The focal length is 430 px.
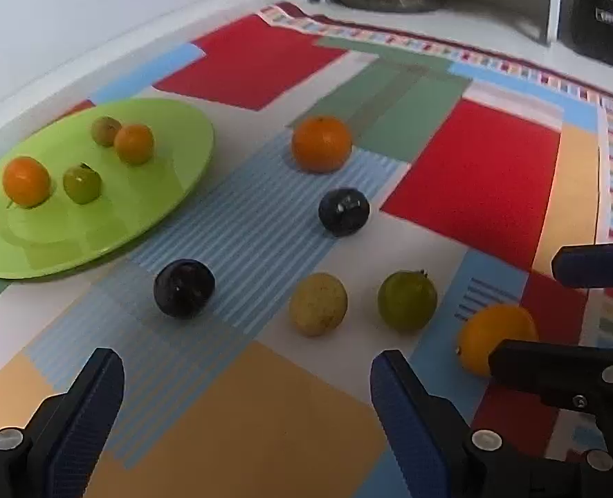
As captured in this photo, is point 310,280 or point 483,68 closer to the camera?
point 310,280

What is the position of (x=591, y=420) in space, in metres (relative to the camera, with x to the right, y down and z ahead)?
(0.136, 0.078, 0.153)

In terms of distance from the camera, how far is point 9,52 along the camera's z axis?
0.303m

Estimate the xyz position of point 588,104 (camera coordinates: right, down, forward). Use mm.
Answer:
(304, -148, 359)

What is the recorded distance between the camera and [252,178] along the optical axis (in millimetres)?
287

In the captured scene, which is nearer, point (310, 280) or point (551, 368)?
point (551, 368)

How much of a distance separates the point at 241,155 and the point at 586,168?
0.904 ft

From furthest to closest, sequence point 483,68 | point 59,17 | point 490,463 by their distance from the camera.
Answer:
1. point 483,68
2. point 59,17
3. point 490,463

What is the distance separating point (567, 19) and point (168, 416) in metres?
0.790

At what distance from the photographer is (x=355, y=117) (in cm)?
34.0

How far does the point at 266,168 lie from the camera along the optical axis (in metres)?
0.294

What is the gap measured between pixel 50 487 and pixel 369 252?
19.7cm

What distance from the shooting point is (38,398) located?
6.82 inches

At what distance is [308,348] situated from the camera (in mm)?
194

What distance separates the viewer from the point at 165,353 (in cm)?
19.4

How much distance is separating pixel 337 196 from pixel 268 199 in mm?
56

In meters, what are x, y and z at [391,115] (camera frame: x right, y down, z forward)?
(0.074, -0.111, 0.340)

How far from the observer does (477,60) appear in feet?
1.415

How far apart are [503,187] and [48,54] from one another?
1.413 feet

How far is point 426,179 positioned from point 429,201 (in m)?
0.024

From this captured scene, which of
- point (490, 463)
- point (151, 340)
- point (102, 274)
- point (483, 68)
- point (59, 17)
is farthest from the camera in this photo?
point (483, 68)

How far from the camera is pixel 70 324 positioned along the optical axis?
0.206 m

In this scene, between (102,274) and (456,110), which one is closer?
(102,274)
